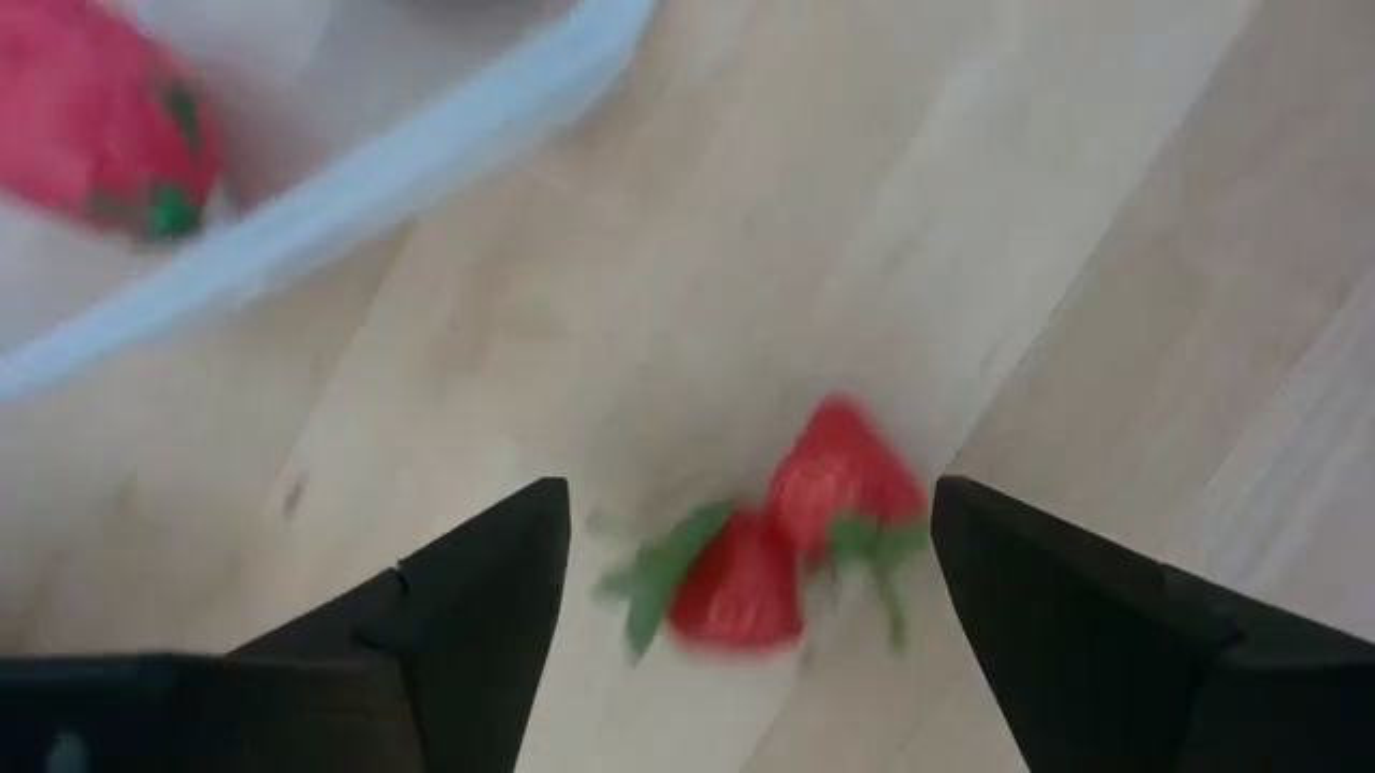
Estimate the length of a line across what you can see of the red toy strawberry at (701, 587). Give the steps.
True size: about 2.8 cm
Edge pixels: (699, 510), (704, 647)
Apparent size = sqrt((704 - 699)^2 + (647 - 510)^2) = 137 px
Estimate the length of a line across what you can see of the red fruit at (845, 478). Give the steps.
True size: about 2.8 cm
Edge pixels: (780, 529), (887, 446)
Apparent size = sqrt((887 - 780)^2 + (529 - 446)^2) = 135 px
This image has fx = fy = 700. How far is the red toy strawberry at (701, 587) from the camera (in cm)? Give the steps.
Distance = focal length * true size / apparent size = 700 * 2.8 / 137 = 14.3 cm
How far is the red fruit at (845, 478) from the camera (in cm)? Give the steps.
Distance = focal length * true size / apparent size = 700 * 2.8 / 135 = 14.5 cm
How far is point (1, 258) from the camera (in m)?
0.192
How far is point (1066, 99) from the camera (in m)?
0.150
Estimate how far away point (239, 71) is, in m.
0.179
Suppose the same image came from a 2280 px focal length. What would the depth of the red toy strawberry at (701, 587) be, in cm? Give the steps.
Distance = focal length * true size / apparent size = 2280 * 2.8 / 137 = 46.6 cm
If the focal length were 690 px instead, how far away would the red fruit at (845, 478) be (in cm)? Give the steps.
Distance = focal length * true size / apparent size = 690 * 2.8 / 135 = 14.3 cm
